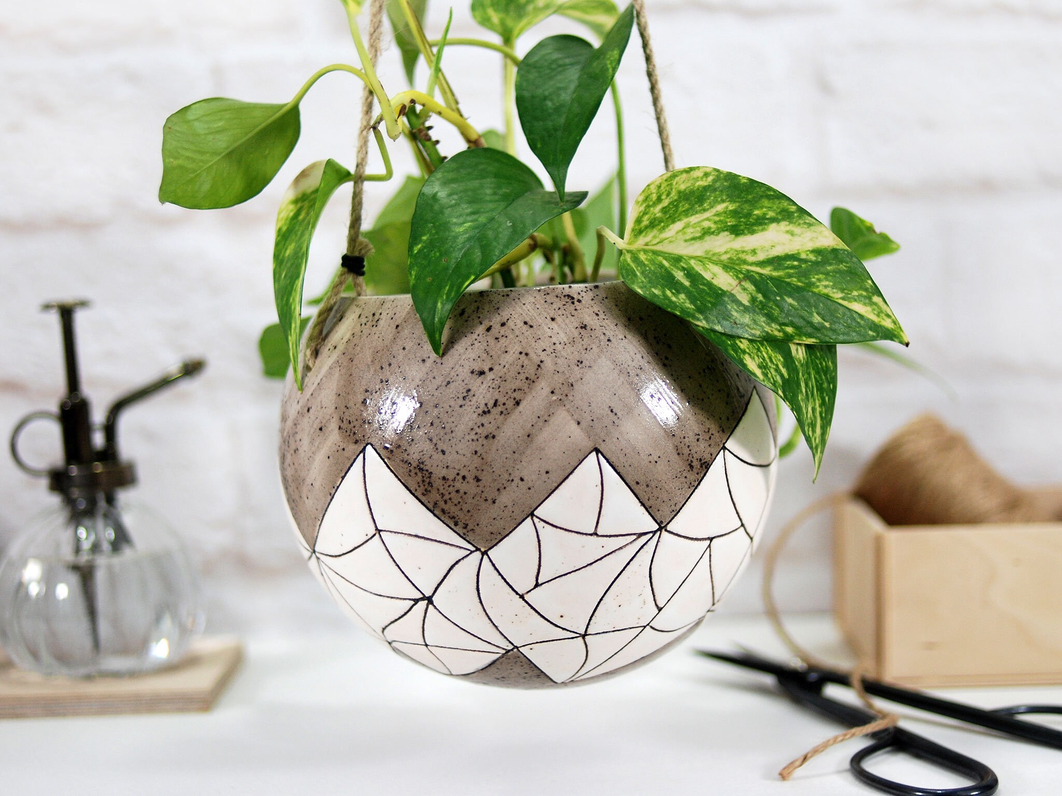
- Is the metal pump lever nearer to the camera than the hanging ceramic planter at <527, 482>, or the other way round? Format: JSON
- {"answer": "hanging ceramic planter"}
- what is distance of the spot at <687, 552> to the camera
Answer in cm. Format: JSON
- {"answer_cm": 40.2}
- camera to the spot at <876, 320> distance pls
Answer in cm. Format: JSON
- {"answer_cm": 37.2}
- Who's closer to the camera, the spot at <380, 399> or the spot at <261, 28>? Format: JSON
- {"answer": "spot at <380, 399>"}
